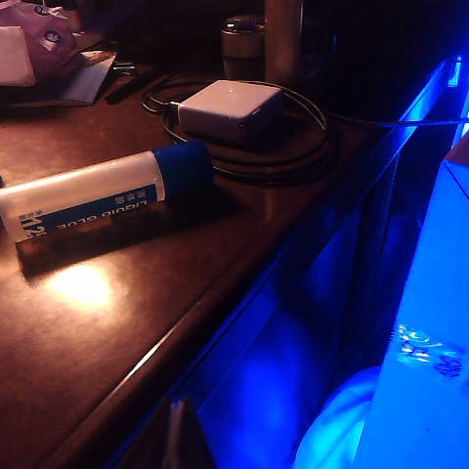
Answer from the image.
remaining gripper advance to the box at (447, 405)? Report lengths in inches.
8.0
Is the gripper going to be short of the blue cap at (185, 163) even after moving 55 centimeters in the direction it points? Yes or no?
No
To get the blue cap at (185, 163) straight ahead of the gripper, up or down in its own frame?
down
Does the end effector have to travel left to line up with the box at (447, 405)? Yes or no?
No
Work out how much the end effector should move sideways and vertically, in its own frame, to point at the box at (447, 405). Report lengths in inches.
8.4 to the right / 10.3 down
